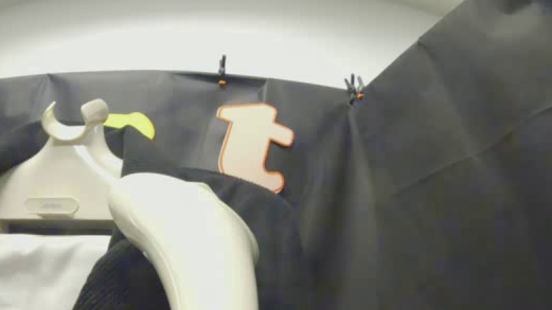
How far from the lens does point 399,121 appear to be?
73.7 cm

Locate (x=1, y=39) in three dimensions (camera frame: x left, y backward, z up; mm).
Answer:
(849, -793, 525)

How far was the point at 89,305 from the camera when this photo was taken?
0.15m

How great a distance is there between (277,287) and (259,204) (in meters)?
0.07

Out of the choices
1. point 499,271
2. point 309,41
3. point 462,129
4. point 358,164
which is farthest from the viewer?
point 309,41

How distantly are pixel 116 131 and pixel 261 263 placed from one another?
0.18 m

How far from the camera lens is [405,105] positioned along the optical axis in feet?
2.37

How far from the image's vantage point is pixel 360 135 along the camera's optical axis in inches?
34.58

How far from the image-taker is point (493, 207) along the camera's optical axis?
1.531 feet

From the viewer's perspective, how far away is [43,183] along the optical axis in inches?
8.83

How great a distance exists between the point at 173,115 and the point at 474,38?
0.69 m

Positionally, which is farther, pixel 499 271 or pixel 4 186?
pixel 499 271

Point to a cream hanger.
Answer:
(57, 185)

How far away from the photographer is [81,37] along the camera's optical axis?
0.85 m

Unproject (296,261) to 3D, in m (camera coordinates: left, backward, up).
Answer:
(-0.016, -0.234, -0.087)

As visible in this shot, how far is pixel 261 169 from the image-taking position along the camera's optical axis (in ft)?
2.50

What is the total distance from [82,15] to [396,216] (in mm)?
1137

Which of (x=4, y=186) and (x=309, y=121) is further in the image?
(x=309, y=121)
